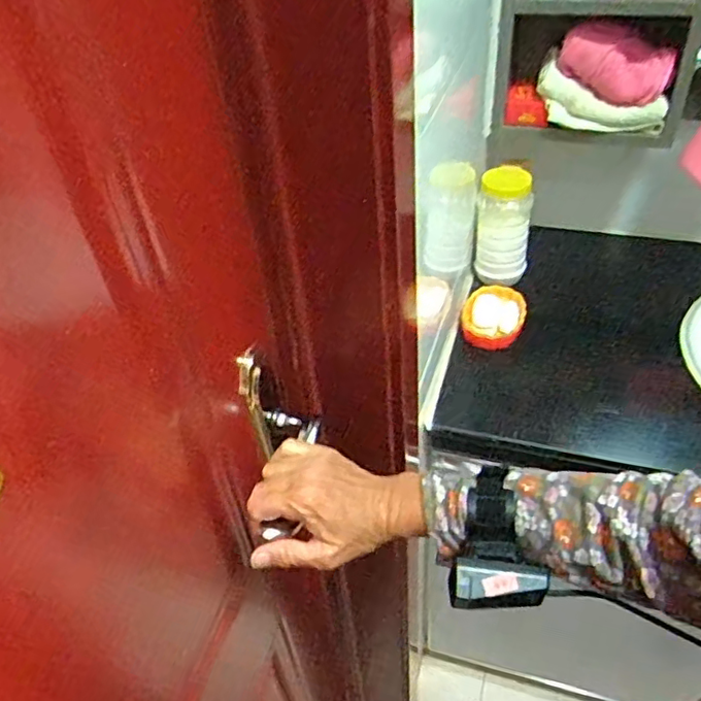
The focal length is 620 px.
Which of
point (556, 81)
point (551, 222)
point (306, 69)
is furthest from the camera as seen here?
point (551, 222)

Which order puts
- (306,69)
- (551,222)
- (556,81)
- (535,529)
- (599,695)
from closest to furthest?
(306,69) < (535,529) < (556,81) < (551,222) < (599,695)

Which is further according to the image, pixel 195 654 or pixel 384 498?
pixel 195 654

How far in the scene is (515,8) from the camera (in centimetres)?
85.6

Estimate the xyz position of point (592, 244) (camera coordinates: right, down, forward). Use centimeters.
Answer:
(44.7, -19.6, 115.6)

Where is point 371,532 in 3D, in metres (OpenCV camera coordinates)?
(0.016, 0.141, 0.484)

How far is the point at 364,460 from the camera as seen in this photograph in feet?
2.240

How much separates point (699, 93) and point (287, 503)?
789mm

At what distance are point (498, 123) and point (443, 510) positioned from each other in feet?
2.196

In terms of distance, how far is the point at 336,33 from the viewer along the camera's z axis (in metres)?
0.363

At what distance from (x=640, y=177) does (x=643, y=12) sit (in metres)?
0.243

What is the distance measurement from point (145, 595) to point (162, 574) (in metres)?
0.054

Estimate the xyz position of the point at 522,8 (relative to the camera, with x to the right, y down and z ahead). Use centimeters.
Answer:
(23.6, -47.0, 85.9)

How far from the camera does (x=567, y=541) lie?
0.445 metres

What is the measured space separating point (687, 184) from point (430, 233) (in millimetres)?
406

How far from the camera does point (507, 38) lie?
939 millimetres

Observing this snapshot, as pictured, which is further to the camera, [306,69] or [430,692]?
[430,692]

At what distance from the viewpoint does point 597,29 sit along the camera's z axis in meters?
0.837

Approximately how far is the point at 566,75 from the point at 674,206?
0.304 meters

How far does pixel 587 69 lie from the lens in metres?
0.891

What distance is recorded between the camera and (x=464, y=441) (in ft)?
2.696

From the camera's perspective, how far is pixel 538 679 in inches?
51.39

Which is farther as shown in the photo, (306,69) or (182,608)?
(182,608)
